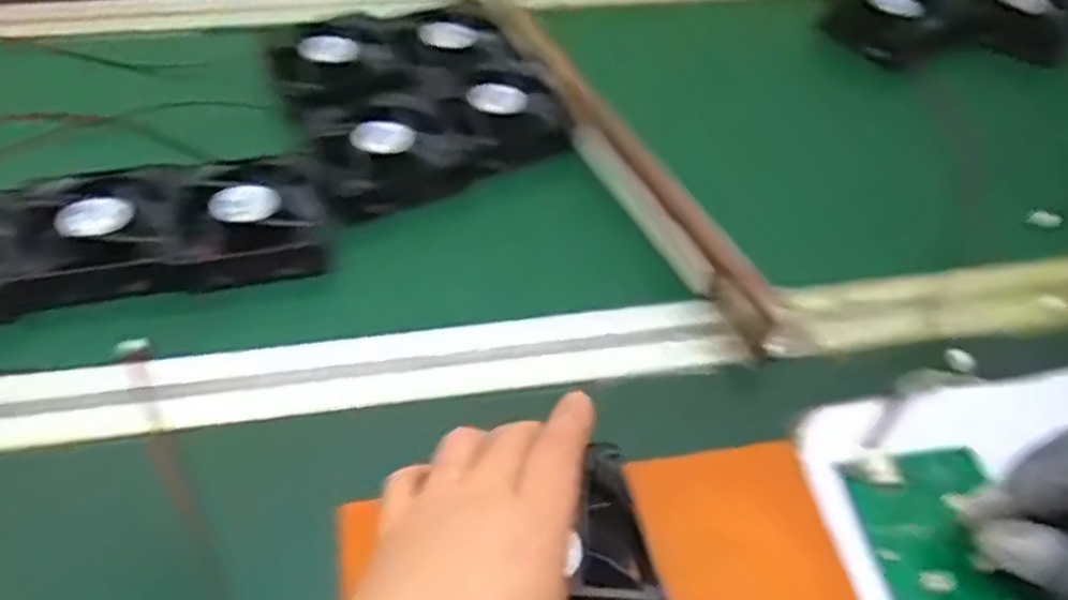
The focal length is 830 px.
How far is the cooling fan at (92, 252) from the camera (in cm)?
44.6
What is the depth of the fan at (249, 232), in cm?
45.9
